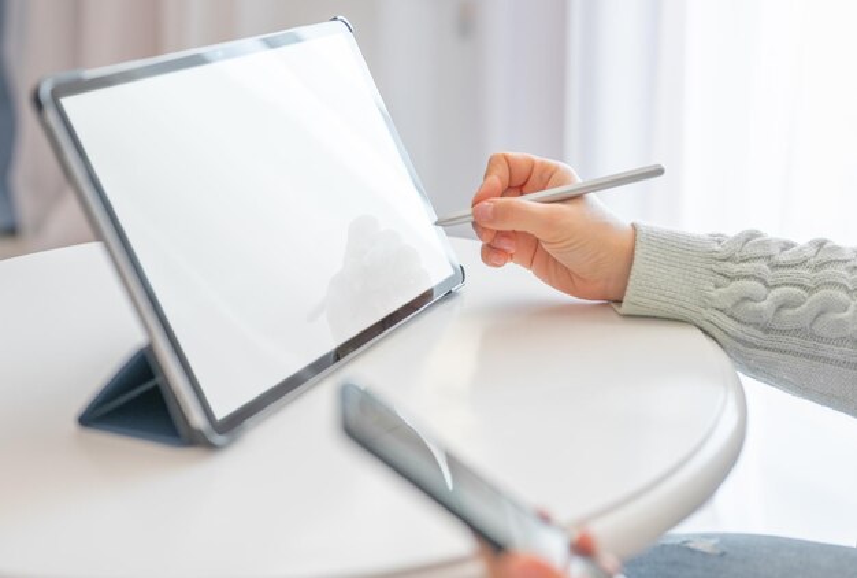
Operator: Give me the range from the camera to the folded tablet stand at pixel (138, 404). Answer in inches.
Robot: About 33.9 in
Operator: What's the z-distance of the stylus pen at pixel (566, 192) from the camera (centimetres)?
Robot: About 101.6 cm
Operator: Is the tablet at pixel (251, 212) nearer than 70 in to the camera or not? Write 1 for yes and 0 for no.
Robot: 1
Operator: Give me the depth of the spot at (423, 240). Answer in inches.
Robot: About 39.9 in
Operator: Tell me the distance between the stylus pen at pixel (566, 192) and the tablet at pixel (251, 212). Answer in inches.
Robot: About 8.0 in
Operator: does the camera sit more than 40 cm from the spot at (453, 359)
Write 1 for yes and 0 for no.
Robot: 1
